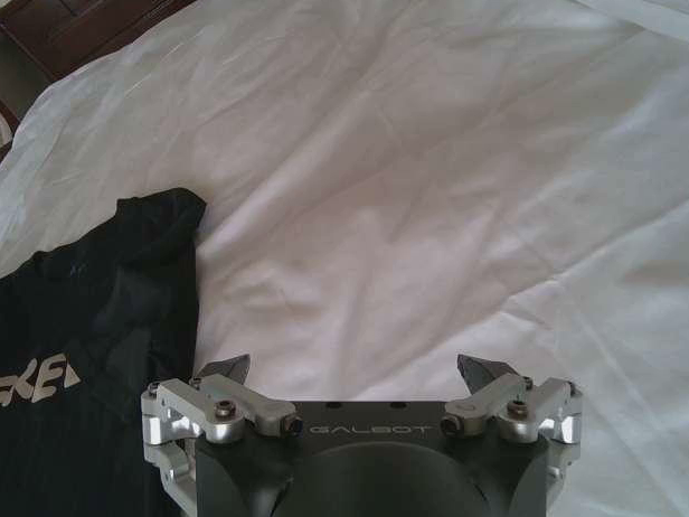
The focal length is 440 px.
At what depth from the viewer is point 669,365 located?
0.209 m

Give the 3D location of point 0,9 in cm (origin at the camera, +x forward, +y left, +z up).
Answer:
(239.0, 191.7, 138.8)

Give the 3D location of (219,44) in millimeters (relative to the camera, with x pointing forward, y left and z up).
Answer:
(834, 240, 412)

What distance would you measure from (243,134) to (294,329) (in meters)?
0.343

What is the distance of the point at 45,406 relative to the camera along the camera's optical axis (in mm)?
405

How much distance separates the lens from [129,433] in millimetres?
339

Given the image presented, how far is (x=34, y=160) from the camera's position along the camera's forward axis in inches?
37.33

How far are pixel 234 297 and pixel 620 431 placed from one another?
285mm

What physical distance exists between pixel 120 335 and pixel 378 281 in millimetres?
257

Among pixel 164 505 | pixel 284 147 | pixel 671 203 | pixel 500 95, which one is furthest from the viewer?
pixel 284 147

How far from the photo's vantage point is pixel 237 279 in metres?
0.387

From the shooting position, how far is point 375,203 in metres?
0.364

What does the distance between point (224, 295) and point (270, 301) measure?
0.057 m

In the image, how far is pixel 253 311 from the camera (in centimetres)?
35.4

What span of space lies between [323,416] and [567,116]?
0.306m

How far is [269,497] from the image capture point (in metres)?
0.096

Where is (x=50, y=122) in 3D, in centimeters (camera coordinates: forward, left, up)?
(114.6, 78.8, 36.5)

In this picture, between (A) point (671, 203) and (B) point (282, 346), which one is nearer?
(A) point (671, 203)

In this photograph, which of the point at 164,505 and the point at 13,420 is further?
the point at 13,420

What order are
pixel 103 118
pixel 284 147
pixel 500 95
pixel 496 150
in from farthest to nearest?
pixel 103 118 > pixel 284 147 > pixel 500 95 > pixel 496 150

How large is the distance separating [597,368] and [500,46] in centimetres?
34.6

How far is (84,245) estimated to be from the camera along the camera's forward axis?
562 millimetres

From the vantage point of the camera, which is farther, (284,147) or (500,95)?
(284,147)
